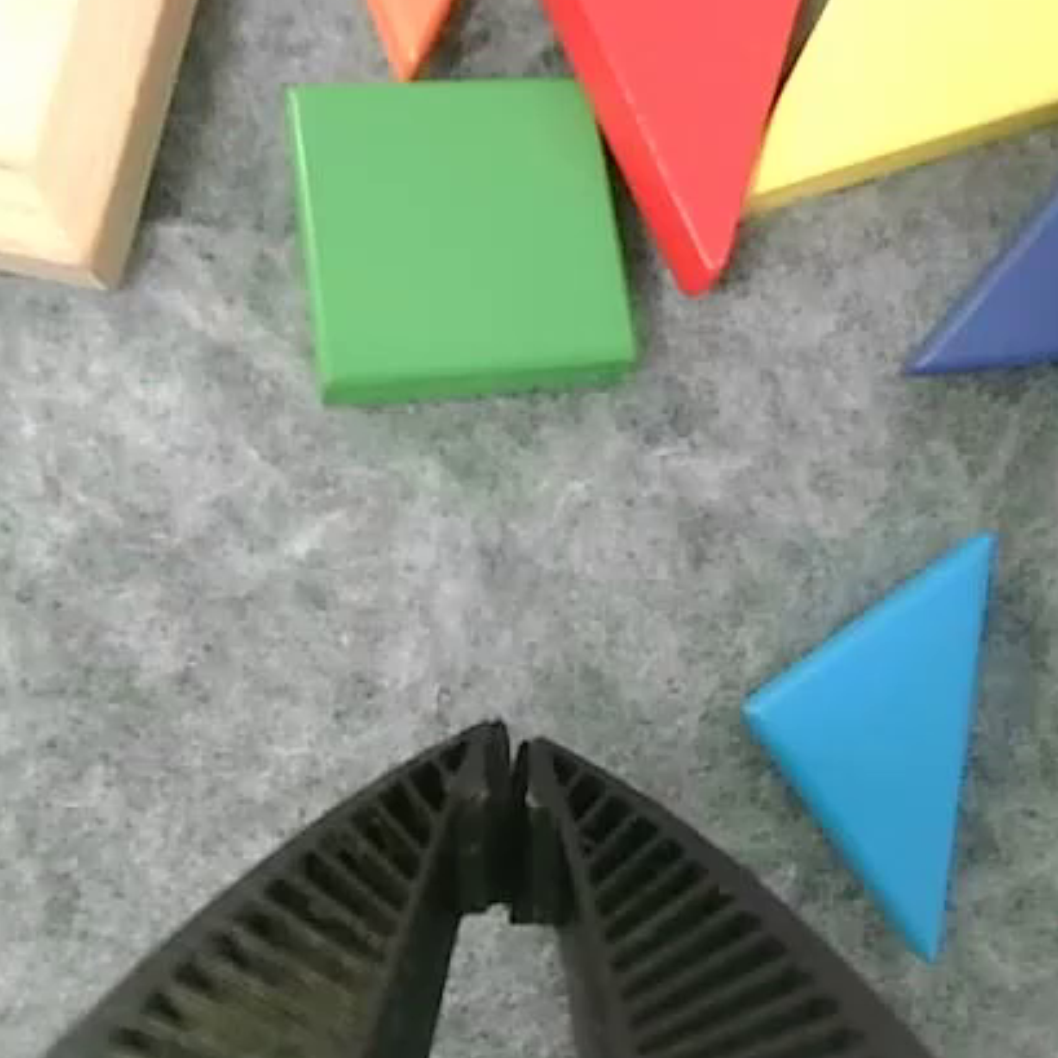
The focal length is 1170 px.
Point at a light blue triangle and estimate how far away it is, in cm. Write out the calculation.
Pixel: (885, 728)
Edge pixels: (747, 717), (967, 747)
Span in pixels = √((967 − 747)² + (747 − 717)²) = 222 px
Real span ≈ 2.4 cm
Distance from the camera = focal length × real span ÷ span in pixels = 1170 × 2.4 ÷ 222 = 12.6 cm
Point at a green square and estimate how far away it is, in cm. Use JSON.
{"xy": [464, 236], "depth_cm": 13.1}
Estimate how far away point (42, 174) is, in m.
0.129
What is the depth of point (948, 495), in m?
0.139
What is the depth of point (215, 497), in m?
0.136
